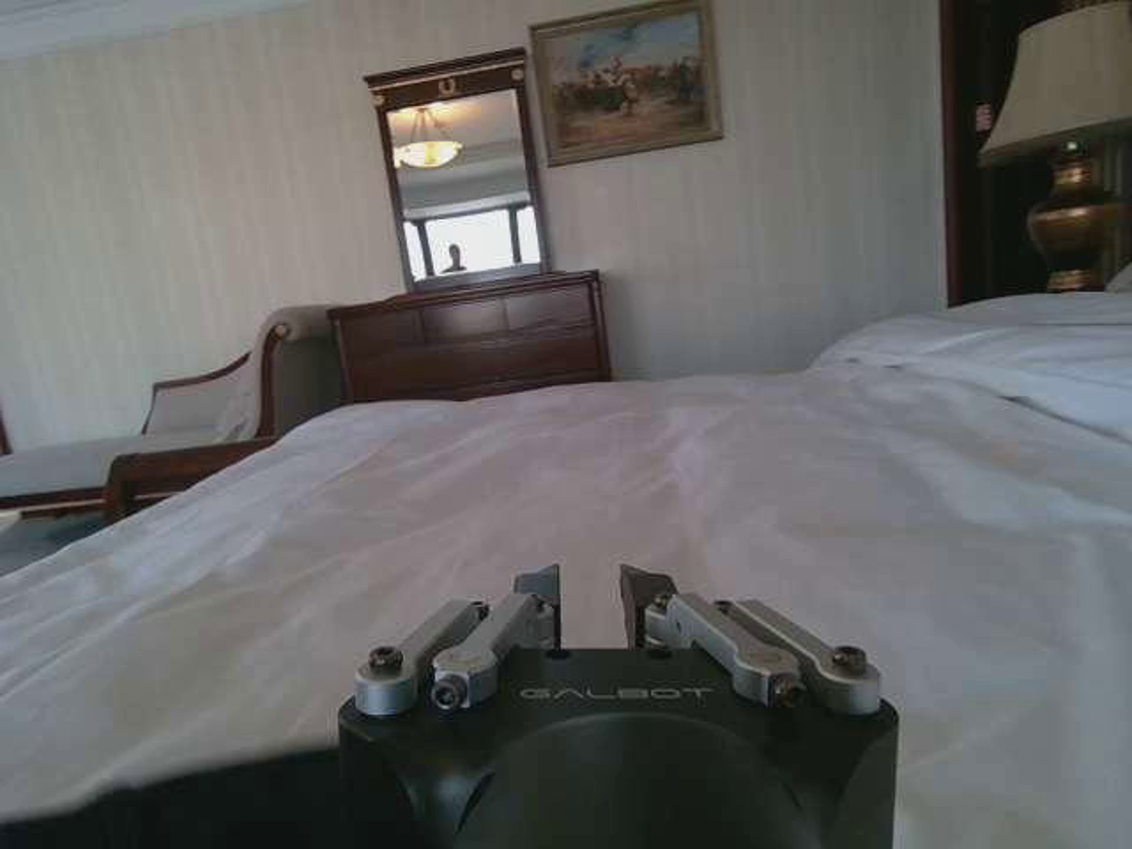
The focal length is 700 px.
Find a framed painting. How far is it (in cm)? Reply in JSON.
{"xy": [627, 80], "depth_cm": 303.7}
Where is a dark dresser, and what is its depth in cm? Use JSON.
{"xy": [467, 336], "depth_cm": 286.1}
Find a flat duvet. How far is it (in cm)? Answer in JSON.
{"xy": [708, 478], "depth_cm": 60.6}
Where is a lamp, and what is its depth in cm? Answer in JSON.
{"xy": [1069, 140], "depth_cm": 175.7}
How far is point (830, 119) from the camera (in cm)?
300.9
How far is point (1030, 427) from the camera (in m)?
0.641
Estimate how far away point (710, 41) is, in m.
2.981
